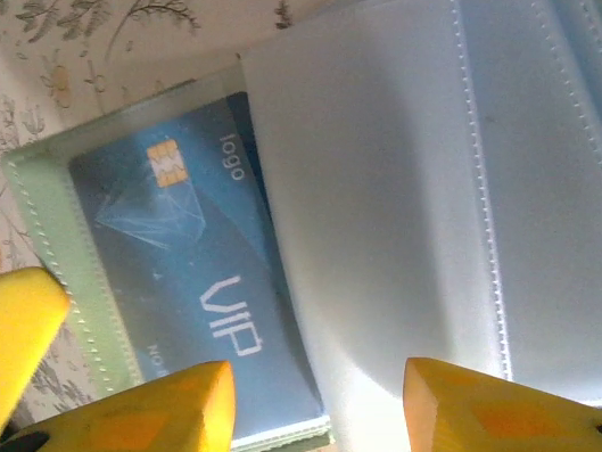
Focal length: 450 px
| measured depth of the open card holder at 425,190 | 4 inches |
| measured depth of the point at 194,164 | 4 inches |
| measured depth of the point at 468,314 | 4 inches |
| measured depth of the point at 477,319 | 4 inches |
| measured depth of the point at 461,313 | 4 inches |
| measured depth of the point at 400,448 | 4 inches |
